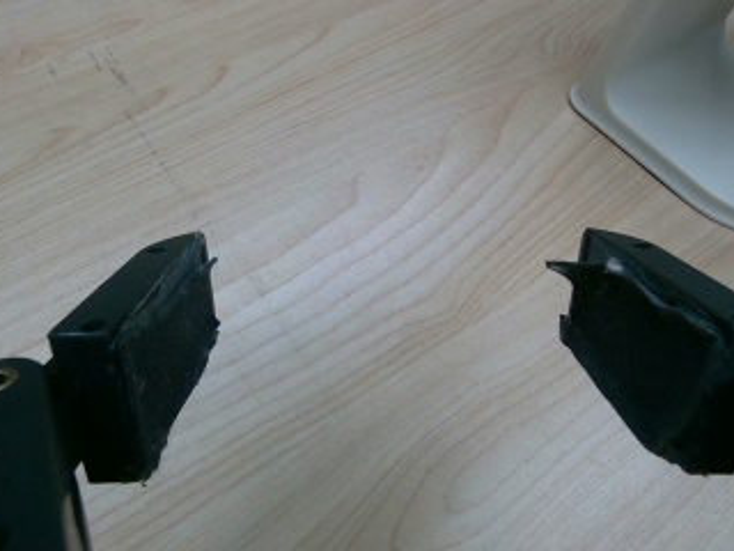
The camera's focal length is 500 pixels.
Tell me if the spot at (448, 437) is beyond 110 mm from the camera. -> Yes.
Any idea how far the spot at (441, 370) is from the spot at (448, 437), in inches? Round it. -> Close to 1 in.
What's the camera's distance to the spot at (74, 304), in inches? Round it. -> Estimated at 7 in.
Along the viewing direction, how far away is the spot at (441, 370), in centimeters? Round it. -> 19 cm.
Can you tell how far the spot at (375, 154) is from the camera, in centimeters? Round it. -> Approximately 24 cm.
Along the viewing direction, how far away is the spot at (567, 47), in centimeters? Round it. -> About 29 cm.
